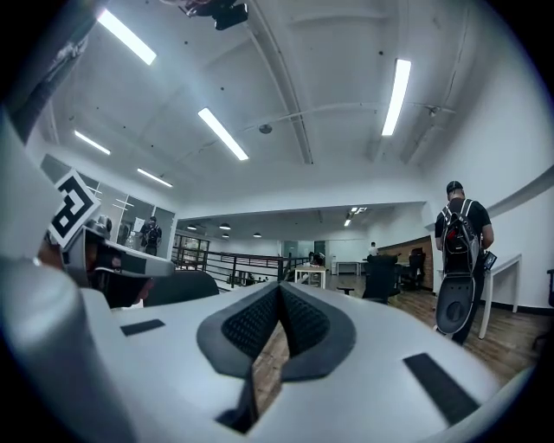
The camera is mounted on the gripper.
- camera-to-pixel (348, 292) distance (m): 1.5
